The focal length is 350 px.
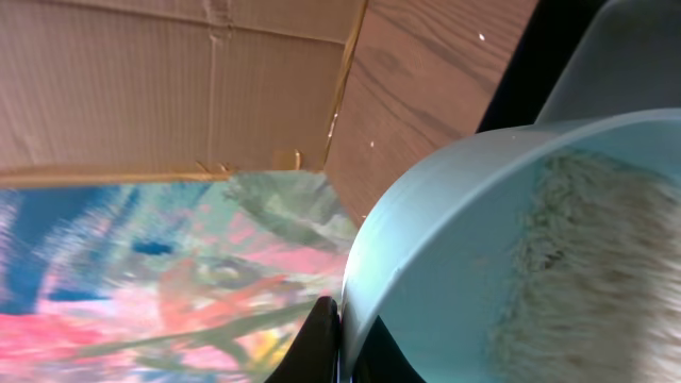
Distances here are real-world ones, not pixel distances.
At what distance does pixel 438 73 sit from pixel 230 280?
1.874 ft

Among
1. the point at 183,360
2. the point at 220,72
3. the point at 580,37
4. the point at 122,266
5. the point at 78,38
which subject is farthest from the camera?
the point at 183,360

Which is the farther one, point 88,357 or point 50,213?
point 88,357

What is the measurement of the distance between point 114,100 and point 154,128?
5.4 cm

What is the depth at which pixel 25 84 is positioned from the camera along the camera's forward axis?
0.362 metres

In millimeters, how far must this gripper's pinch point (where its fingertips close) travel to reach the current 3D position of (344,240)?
671

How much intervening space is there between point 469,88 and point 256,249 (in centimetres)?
50.9

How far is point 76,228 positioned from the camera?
1.632 feet

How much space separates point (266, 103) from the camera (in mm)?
481

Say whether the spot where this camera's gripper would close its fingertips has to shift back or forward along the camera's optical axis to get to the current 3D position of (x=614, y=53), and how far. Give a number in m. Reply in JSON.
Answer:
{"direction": "forward", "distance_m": 0.101}

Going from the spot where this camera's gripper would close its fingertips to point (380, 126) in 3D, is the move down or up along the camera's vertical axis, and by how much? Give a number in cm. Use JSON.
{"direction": "up", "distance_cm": 11.4}

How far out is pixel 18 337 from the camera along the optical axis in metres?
0.586

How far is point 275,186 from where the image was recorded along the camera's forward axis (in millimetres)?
589

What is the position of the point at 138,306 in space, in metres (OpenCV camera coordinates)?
(-0.387, 0.219, 0.650)

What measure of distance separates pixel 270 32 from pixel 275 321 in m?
0.690

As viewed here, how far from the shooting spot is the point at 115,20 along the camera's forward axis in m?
0.357

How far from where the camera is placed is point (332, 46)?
1.526 ft

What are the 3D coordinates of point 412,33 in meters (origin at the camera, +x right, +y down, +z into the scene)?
(0.073, -0.166, 0.361)

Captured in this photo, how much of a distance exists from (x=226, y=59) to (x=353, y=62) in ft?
0.549

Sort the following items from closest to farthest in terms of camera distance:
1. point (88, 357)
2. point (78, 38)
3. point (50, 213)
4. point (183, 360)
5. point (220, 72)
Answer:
point (78, 38)
point (220, 72)
point (50, 213)
point (88, 357)
point (183, 360)

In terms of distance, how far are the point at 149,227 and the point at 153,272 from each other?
0.114m

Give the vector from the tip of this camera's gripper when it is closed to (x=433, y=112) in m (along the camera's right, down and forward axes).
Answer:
(0.089, -0.111, 0.242)

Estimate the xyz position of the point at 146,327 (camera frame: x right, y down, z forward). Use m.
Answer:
(-0.398, 0.274, 0.693)

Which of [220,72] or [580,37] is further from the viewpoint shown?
[220,72]

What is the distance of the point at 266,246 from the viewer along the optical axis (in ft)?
2.230

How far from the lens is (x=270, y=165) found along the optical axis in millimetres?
550

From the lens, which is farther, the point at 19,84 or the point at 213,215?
the point at 213,215
